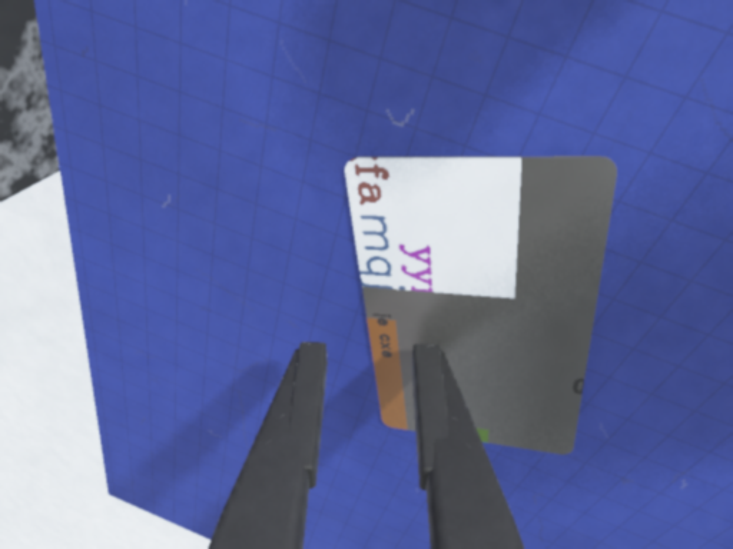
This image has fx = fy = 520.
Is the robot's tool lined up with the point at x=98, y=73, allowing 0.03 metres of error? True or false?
False
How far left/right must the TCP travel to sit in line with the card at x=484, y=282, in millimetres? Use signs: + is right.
26
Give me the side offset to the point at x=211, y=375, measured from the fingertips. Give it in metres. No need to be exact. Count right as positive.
-0.05
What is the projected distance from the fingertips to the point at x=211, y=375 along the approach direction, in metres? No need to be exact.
0.02
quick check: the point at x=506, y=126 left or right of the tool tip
right
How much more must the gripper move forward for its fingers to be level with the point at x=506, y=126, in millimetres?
6
